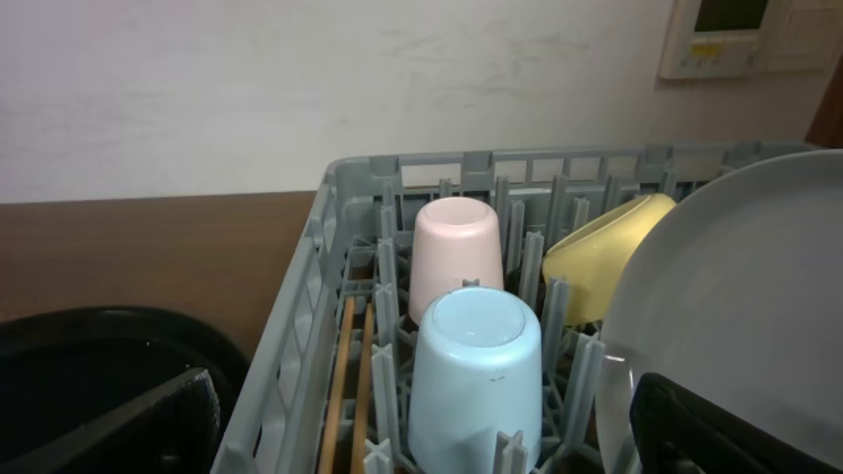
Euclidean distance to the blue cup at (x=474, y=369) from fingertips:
102 mm
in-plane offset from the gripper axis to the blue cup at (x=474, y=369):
right 25 mm, down 62 mm
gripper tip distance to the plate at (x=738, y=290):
183 mm
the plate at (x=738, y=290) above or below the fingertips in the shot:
above
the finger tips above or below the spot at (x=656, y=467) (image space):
above
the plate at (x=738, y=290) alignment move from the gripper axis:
right 150 mm, down 35 mm
